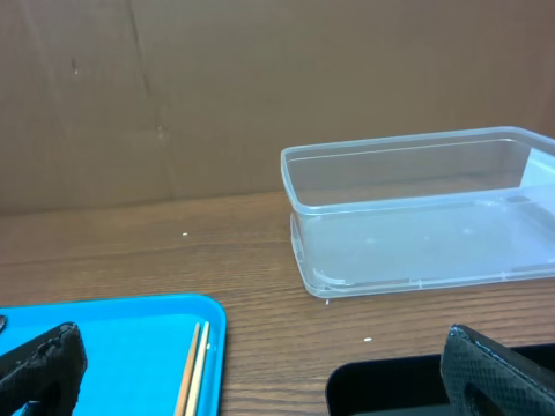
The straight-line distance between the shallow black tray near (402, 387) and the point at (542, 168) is 35 centimeters.
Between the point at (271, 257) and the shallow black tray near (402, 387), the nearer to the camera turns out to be the shallow black tray near (402, 387).
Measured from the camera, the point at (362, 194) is 52 centimeters away.
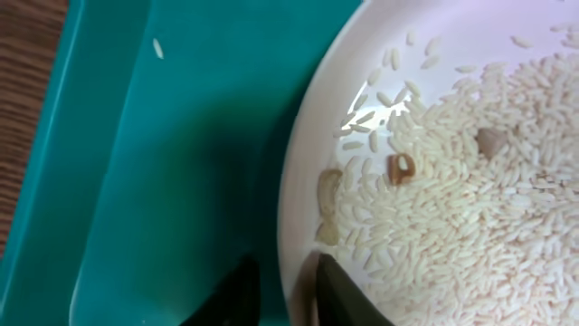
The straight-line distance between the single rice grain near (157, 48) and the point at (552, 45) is 13 centimeters.
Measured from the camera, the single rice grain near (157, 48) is 10 centimeters away.
